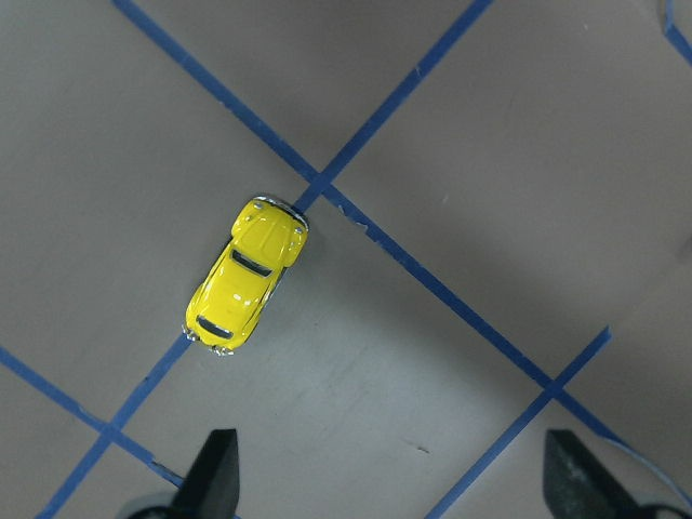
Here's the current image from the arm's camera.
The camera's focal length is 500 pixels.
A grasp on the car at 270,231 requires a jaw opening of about 4.0cm.
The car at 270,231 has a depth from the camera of 31.3cm.
